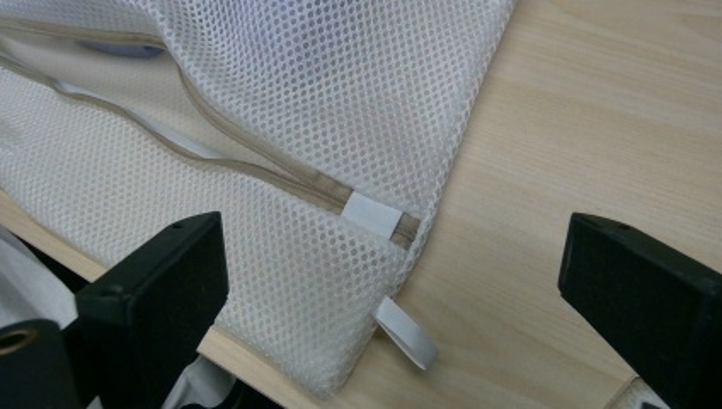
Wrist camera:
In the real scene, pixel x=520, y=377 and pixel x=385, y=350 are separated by 2.2 inches, point to point.
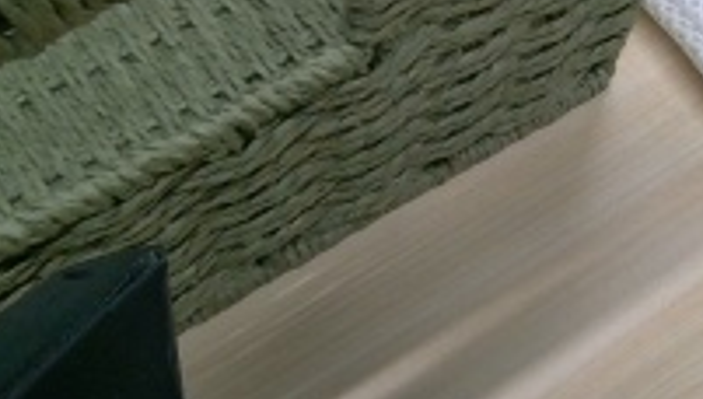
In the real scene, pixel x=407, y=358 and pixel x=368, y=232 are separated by 1.5 inches, point to point.
